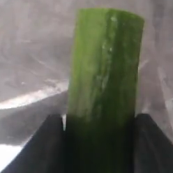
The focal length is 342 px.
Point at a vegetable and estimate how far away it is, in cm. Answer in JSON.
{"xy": [103, 92], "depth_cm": 10.7}
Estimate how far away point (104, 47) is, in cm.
10.9
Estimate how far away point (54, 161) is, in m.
0.092
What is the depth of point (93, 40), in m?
0.110
